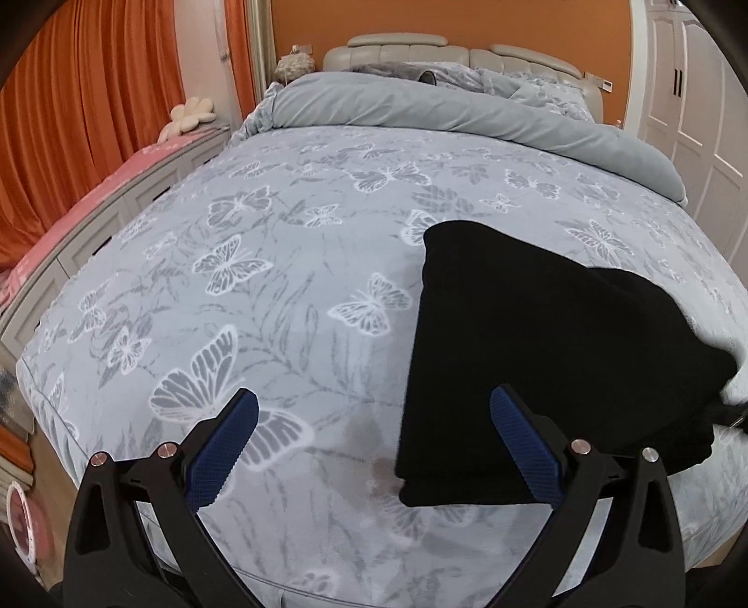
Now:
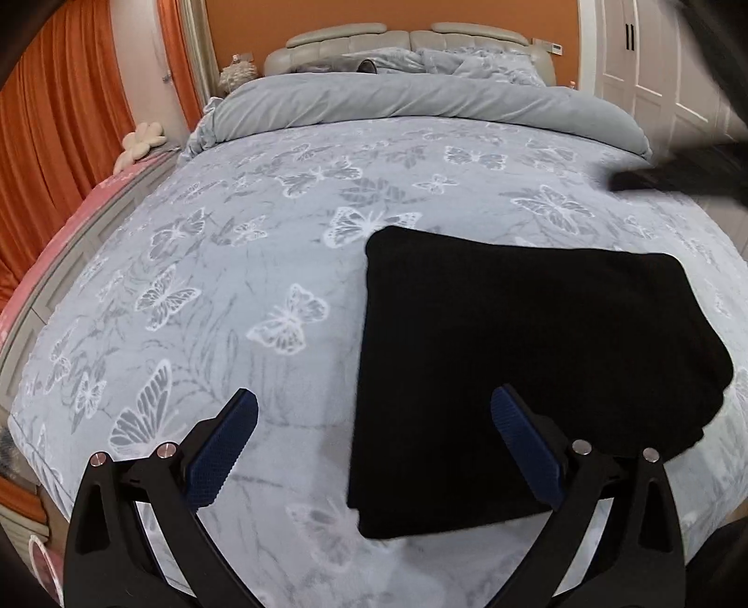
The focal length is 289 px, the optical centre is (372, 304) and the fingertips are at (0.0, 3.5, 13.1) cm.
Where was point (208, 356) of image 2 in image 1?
[284, 327]
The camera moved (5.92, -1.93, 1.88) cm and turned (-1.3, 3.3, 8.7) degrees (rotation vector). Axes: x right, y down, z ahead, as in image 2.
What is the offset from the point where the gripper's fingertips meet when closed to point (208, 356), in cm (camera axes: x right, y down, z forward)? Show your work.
Same point in image 1: (284, 327)
Lens distortion: too large to triangulate
Depth: about 23.2 cm
Right of the camera: about -15.1 cm
Down from the camera: about 4.8 cm
Offset = (right, down, depth) - fingertips = (-15.1, 4.8, 23.2) - (0.0, 3.5, 13.1) = (-15.1, 1.3, 10.1) cm
Between the fingers? no
